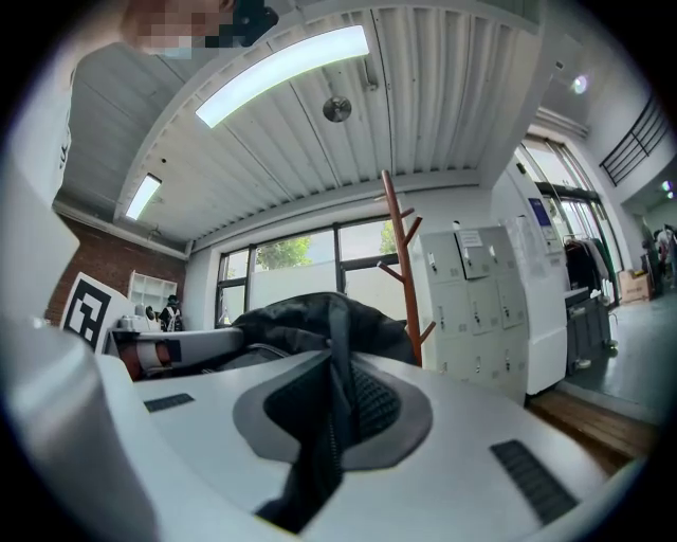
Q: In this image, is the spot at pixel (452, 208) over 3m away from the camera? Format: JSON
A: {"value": false}
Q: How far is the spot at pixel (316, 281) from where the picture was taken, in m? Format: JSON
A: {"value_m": 2.33}
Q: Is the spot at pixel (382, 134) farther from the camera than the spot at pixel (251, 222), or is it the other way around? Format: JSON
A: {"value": "spot at pixel (251, 222)"}
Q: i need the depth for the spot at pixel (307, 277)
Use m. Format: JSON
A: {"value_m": 2.38}
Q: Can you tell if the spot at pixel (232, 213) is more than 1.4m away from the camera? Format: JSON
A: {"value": true}
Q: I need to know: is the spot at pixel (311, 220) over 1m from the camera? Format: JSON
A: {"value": true}
